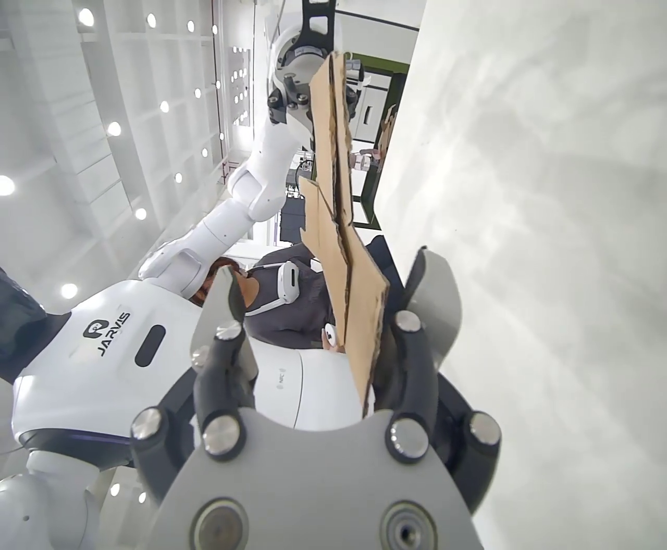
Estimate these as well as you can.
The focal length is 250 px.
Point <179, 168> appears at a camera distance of 529.1 cm.
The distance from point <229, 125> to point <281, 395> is 783.3 cm.
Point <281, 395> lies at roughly 43.6 cm from the camera.
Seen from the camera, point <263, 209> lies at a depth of 52.1 cm.
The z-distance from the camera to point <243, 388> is 7.8 cm.
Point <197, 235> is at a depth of 54.7 cm.
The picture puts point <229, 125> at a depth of 666.8 cm.
